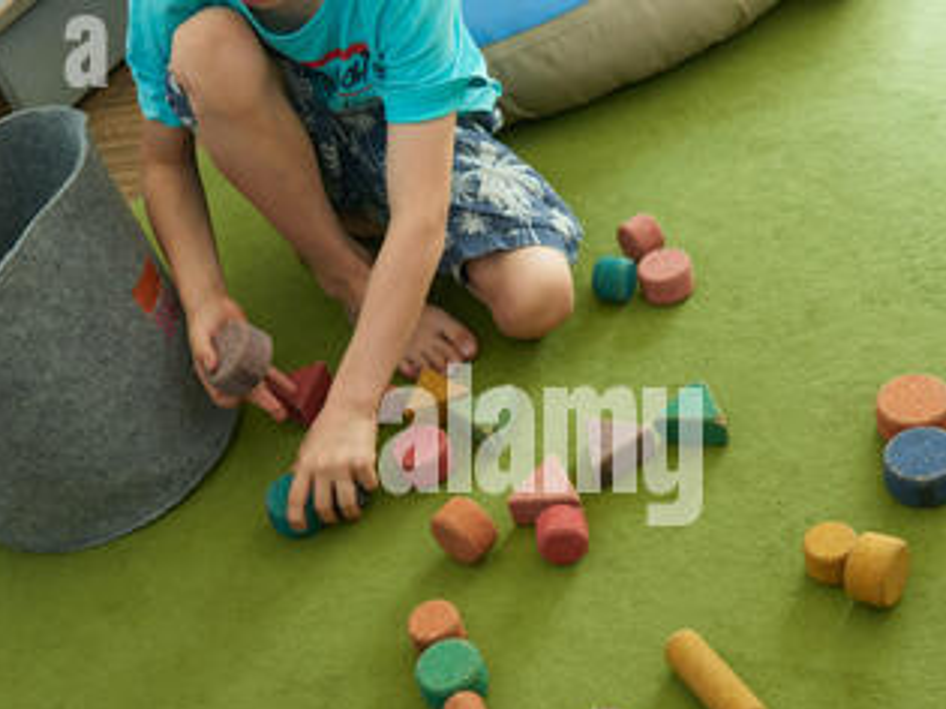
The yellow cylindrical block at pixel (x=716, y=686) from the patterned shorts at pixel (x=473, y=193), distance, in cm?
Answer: 44.8 cm
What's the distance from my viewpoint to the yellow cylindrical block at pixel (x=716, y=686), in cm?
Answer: 127.3 cm
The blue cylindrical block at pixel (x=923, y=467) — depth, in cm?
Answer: 135.2 cm
